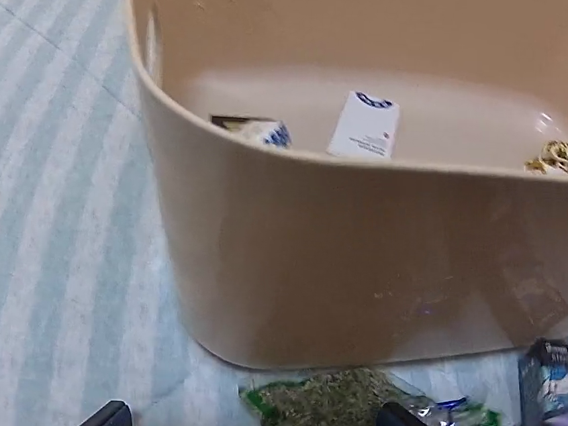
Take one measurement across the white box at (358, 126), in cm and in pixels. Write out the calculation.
True size ≈ 3.2 cm
Edges: (337, 120), (395, 138)
Size in pixels = √((395 - 337)² + (138 - 120)²) = 61 px
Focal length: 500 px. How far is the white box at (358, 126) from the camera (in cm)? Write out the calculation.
Depth = focal length · true size / size in pixels = 500 · 3.2 / 61 = 26.2 cm
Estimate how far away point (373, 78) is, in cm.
28.3
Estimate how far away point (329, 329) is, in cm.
14.8
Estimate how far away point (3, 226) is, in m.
0.199
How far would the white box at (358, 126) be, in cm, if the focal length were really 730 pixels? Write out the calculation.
Depth = focal length · true size / size in pixels = 730 · 3.2 / 61 = 38.3 cm
